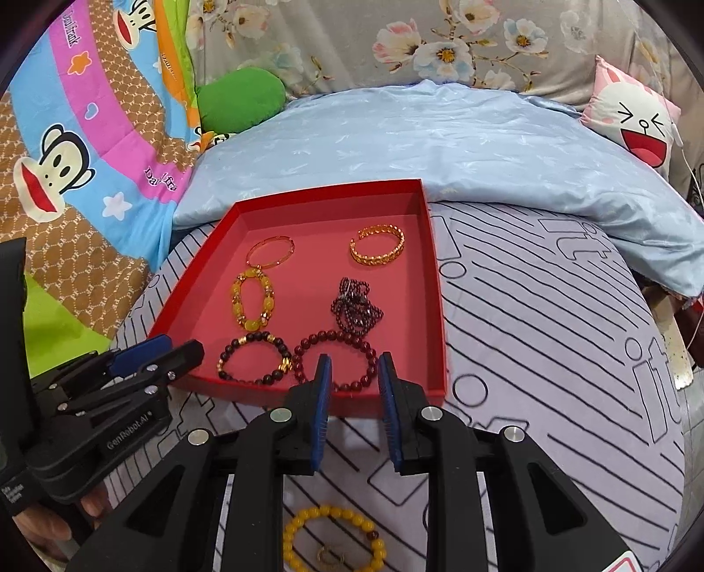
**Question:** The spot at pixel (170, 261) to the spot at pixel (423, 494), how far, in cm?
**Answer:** 43.8 centimetres

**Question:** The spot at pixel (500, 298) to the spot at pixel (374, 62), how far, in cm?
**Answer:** 99.5 centimetres

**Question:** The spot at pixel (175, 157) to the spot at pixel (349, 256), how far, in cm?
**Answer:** 53.9 centimetres

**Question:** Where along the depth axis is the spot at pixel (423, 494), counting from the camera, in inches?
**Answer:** 5.2 inches

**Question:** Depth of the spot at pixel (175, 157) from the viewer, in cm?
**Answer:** 48.0 centimetres

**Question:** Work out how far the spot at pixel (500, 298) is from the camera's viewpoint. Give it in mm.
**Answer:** 213 millimetres

